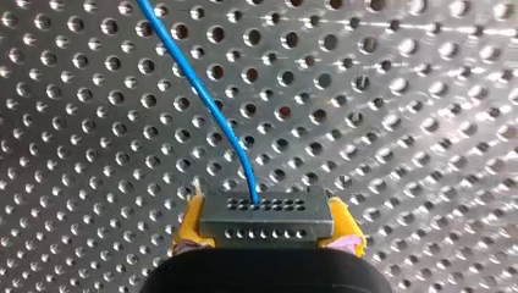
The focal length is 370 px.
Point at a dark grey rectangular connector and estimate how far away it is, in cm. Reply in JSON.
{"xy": [288, 221], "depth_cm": 11.1}
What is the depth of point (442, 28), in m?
0.18
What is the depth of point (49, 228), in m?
0.27
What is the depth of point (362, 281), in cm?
7.8
